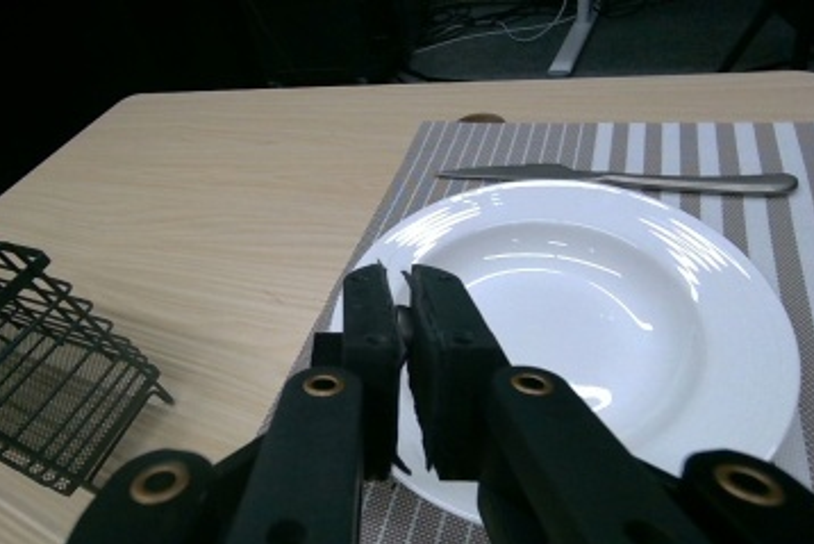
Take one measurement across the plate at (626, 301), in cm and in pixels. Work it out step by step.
Real span ≈ 19.8 cm
Opposite edges: (451, 199), (791, 417)
Apparent span = √((791 − 451)² + (417 − 199)²) = 404 px
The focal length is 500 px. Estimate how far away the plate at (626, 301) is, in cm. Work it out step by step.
Depth = focal length × real span ÷ apparent span = 500 × 19.8 ÷ 404 = 24.5 cm
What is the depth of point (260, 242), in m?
0.406
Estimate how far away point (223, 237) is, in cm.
42.5
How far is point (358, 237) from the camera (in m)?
0.378
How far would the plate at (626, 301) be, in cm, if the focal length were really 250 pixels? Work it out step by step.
Depth = focal length × real span ÷ apparent span = 250 × 19.8 ÷ 404 = 12.3 cm
